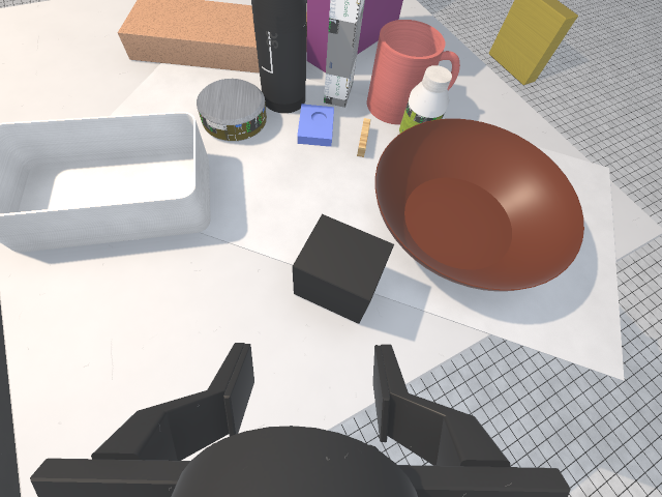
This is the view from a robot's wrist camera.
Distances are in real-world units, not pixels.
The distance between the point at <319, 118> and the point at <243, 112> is 4 in.
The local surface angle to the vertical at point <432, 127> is 22 deg.
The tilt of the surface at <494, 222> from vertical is 90 deg.
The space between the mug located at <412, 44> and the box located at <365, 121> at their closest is 1 in.
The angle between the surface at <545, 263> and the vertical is 38 deg.
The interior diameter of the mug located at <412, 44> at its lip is 3 in.
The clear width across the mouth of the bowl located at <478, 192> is 9 in.
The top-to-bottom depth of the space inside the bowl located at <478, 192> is 2 in.
